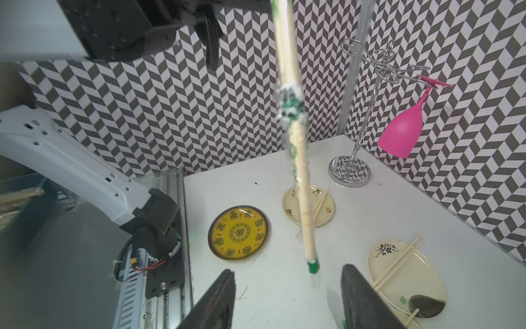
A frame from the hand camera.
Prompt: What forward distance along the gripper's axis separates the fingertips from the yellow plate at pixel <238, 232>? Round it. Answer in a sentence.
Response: Along where the gripper points, the separation between its tips and the yellow plate at pixel <238, 232> is 31 centimetres.

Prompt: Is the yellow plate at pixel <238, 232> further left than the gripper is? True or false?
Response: True.

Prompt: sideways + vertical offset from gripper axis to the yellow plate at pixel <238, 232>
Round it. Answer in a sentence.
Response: Move the gripper 10 centimetres to the left and 27 centimetres down.

